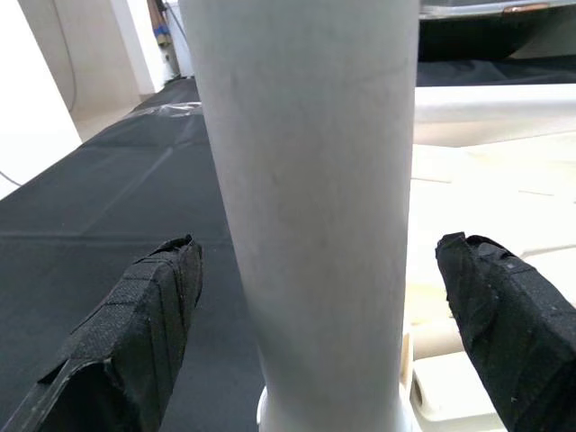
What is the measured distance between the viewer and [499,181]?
28.8 cm

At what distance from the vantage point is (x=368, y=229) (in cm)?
7.2

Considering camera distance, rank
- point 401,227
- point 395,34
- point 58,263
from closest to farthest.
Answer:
point 395,34, point 401,227, point 58,263

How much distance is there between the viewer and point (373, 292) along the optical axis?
0.08m

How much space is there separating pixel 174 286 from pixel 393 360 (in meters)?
0.06

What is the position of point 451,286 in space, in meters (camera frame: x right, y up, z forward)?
(0.042, -0.020, 0.093)

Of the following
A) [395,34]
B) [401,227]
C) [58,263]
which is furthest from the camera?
[58,263]

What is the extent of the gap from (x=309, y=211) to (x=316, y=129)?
15 millimetres

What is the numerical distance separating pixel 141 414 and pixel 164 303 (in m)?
0.02

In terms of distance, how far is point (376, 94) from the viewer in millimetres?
61

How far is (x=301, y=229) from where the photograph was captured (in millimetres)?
70

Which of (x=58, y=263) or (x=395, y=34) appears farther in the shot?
(x=58, y=263)

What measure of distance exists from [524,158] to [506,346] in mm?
264

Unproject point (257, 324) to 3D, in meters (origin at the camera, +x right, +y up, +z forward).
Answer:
(-0.008, -0.029, 0.092)

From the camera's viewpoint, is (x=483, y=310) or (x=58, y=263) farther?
(x=58, y=263)

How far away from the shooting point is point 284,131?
61 millimetres

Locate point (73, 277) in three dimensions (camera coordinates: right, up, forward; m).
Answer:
(-0.170, -0.053, 0.287)

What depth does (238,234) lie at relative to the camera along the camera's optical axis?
8.0cm

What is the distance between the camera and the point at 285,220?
70 mm

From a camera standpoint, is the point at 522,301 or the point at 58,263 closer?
the point at 522,301

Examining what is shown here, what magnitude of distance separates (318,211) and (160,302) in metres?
0.04

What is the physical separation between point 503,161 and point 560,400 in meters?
0.27

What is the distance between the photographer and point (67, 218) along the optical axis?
365 mm
